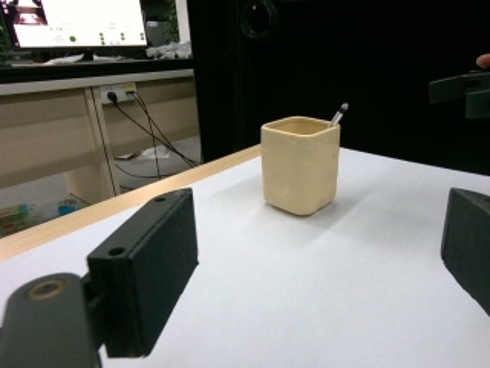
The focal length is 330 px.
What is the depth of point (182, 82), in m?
1.790
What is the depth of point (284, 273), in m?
0.330
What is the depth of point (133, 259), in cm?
6.3
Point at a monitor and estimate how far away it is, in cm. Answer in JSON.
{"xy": [89, 26], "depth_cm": 169.7}
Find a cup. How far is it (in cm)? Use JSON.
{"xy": [299, 138], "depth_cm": 38.7}
